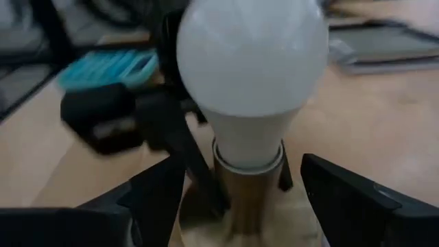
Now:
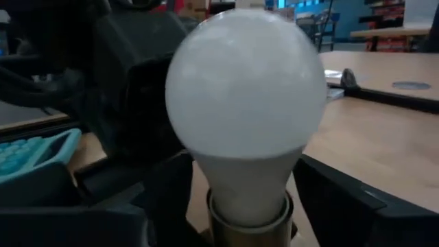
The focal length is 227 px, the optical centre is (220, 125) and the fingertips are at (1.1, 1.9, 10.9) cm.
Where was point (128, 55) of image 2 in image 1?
[168, 0]
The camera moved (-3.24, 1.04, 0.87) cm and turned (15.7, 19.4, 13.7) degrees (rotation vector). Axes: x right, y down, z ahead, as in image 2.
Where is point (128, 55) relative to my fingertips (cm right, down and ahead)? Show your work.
Match in image 1: (168, 0)
Lens distortion: small
Without the rotation = (168, 0) rotated by (-15.7, -19.4, -13.7) degrees = (63, 84)
Shift in x = 63 - 128 = -65 px
Pixels from centre = 63 - 220 = -157 px
Depth = (focal length × move right - pixels from centre × move ahead) / shift = (227 × (-3.24) - (-157) × 0.87) / (-65) = (-735.48 - (-136.59)) / (-65) = -598.89 / (-65) = 9.2 cm
Right of the camera = (x - centre x) × depth / focal length = (128 - 220) × 9.2 / 227 = -3.7 cm
Down from the camera = (y - centre y) × depth / focal length = (55 - 125) × 9.2 / 227 = -2.8 cm
Offset = (right, down, depth) - fingertips = (-3.7, -2.8, 9.2) - (1.1, 1.9, 10.9) = (-4.8, -4.7, -1.7) cm
If I closed now, would that point be between the fingertips? no
